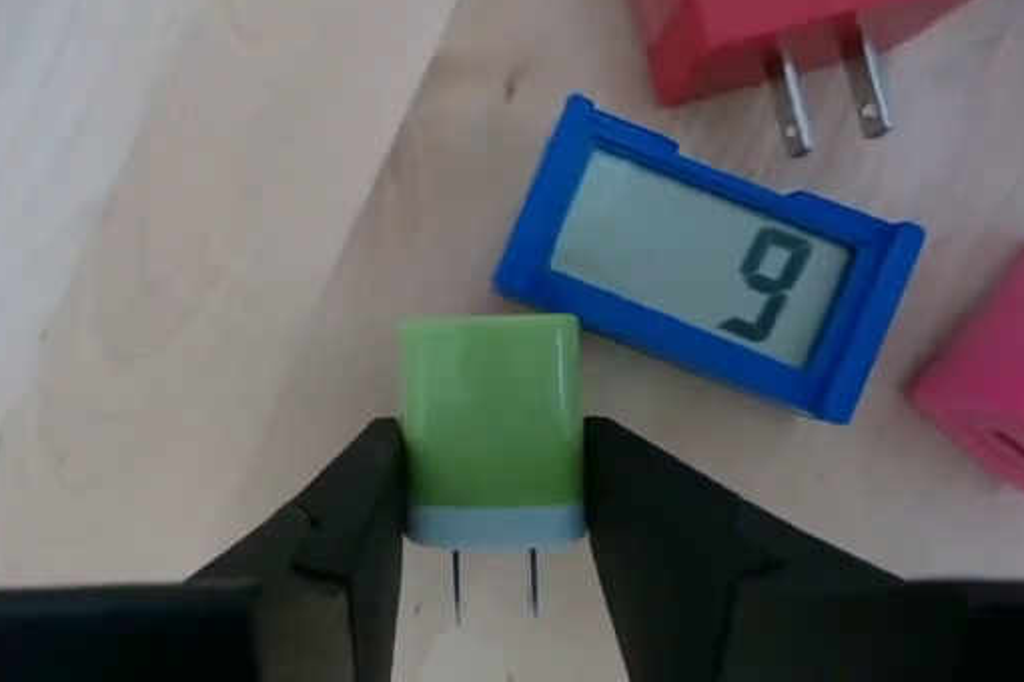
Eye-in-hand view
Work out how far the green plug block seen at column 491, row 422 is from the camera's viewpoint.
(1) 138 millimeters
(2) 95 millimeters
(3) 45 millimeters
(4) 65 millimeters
(2) 95 millimeters
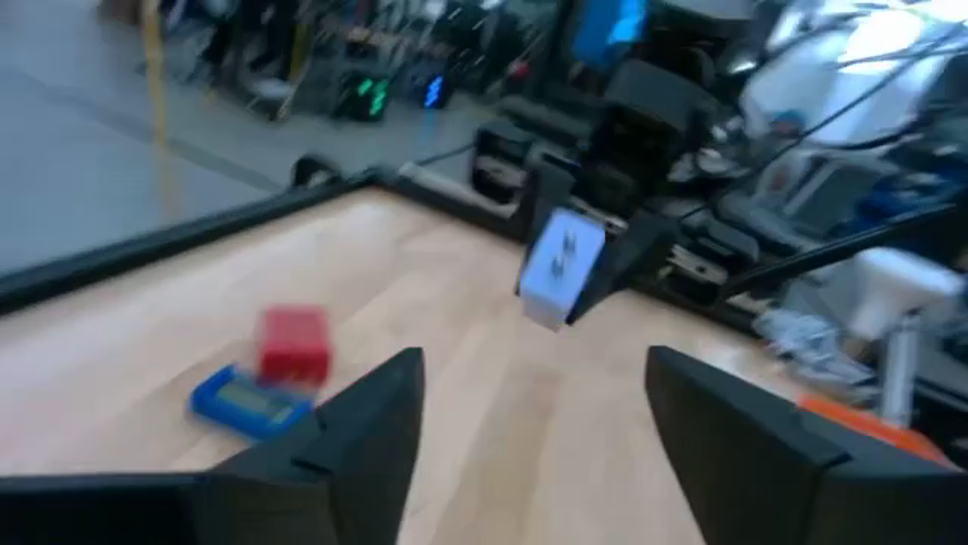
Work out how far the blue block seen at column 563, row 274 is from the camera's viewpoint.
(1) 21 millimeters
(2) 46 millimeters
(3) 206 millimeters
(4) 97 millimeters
(3) 206 millimeters
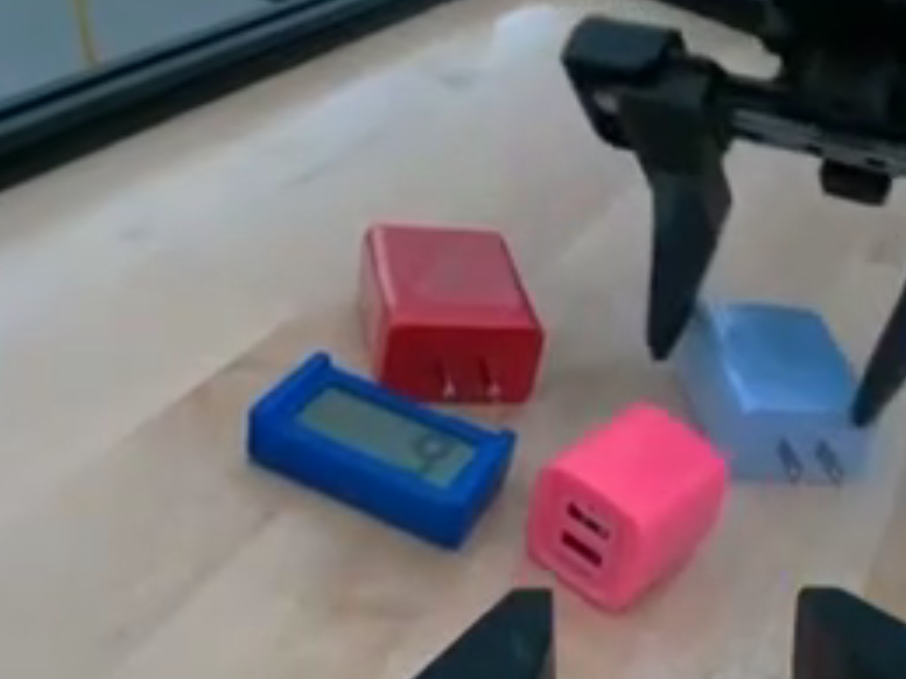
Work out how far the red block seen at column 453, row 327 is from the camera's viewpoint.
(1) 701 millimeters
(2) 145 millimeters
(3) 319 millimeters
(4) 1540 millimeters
(3) 319 millimeters
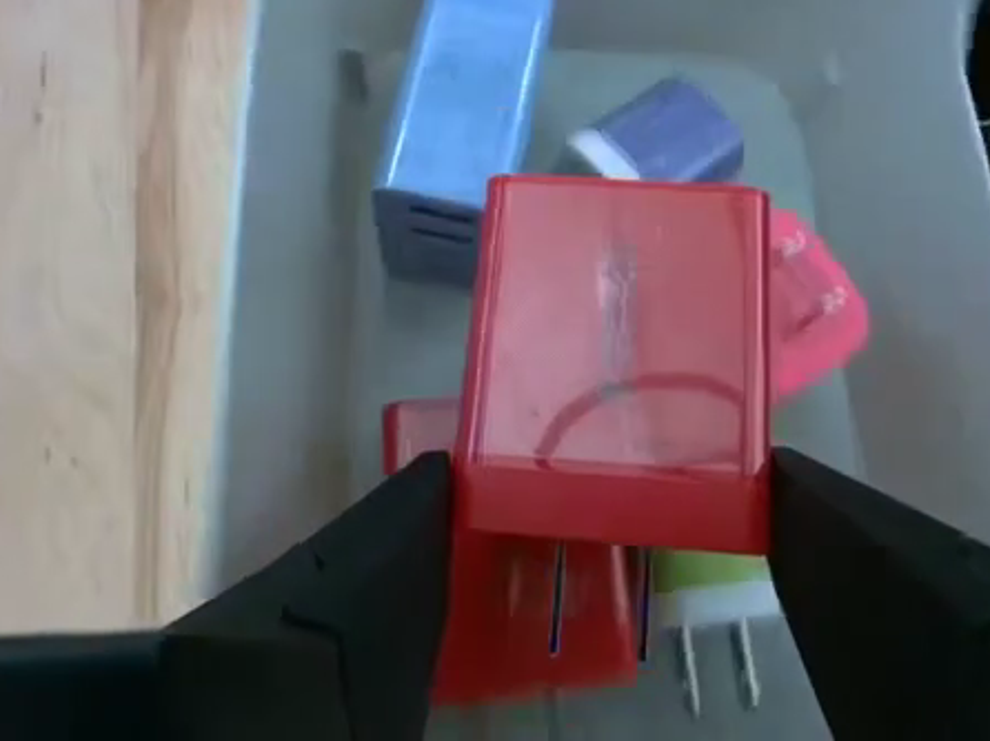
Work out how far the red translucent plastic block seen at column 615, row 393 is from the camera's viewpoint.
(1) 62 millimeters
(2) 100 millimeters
(2) 100 millimeters
